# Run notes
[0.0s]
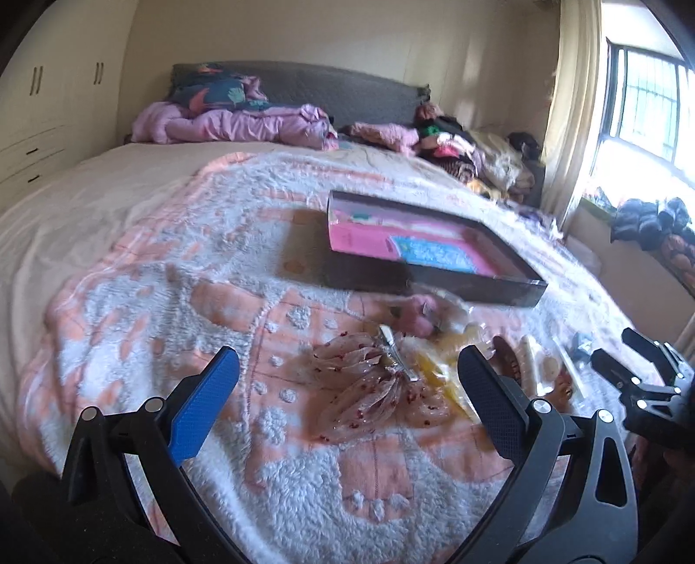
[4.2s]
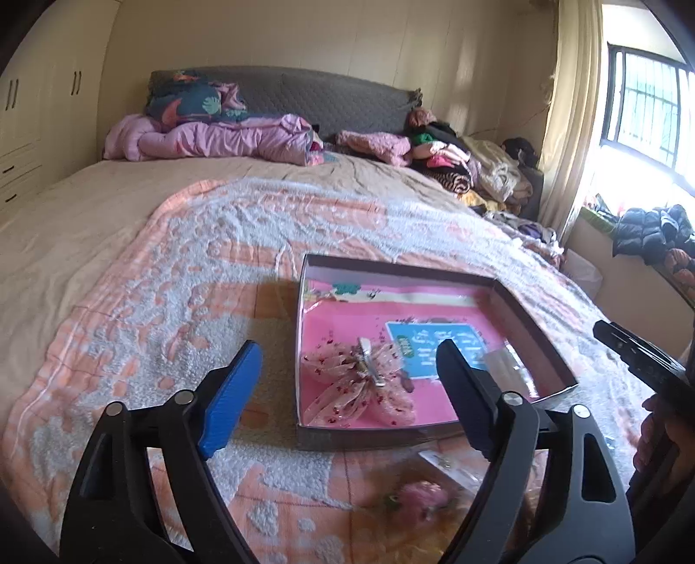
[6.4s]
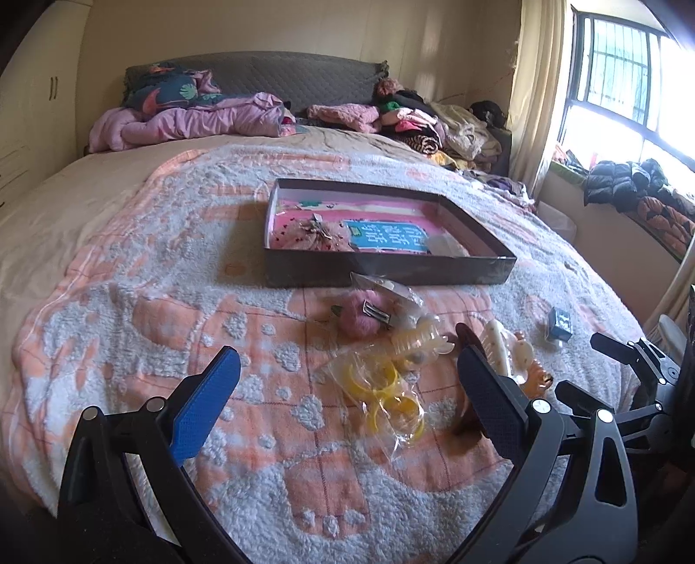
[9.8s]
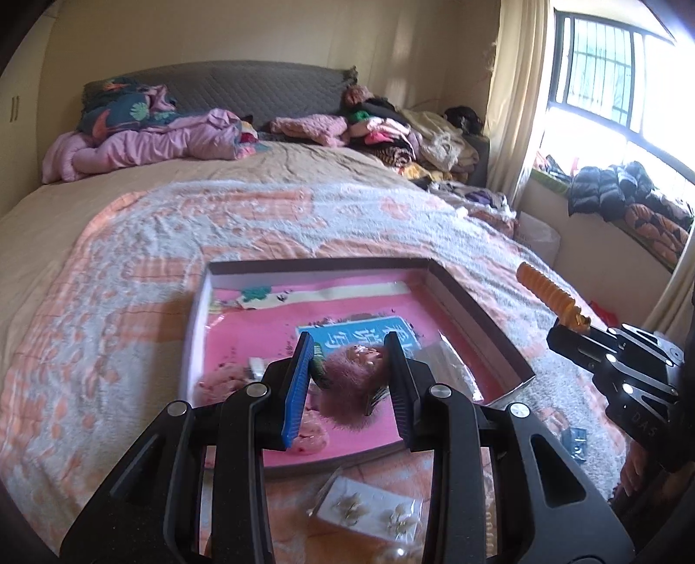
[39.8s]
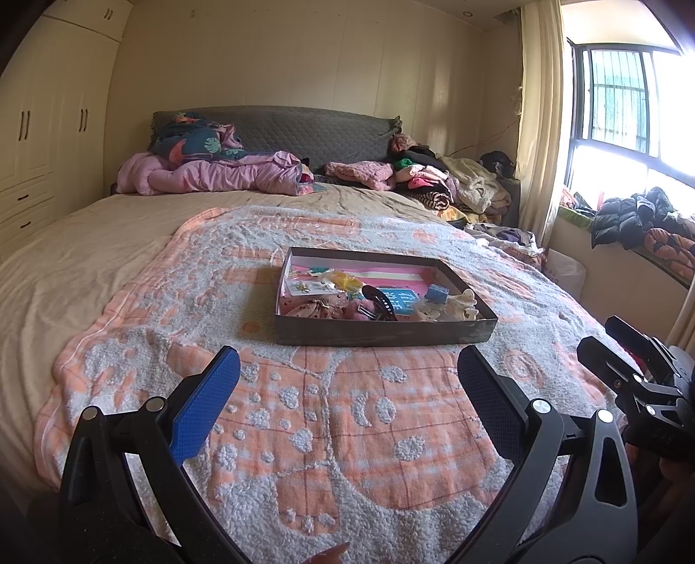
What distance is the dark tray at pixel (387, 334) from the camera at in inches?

12.1in

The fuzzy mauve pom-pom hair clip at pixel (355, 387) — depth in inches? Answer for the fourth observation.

3.8in

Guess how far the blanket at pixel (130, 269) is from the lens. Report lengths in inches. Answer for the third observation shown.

8.9in

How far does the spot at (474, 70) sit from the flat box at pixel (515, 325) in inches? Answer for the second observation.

102.6in

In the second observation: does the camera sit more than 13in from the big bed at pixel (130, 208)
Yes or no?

yes

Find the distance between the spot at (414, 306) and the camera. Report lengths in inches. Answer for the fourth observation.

13.0in

